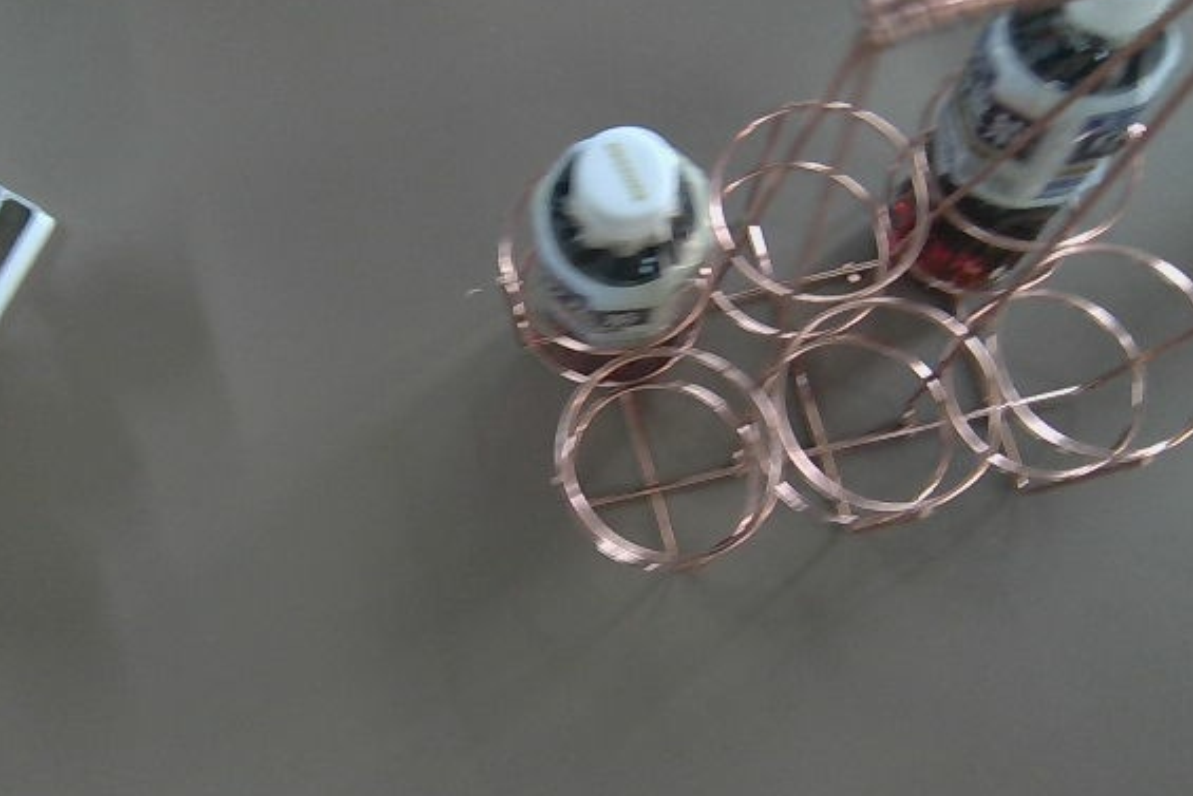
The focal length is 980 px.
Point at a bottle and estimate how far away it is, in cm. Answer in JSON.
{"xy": [619, 207], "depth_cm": 36.2}
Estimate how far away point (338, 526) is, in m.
0.526
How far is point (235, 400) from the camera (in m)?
0.541
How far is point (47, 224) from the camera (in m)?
0.561
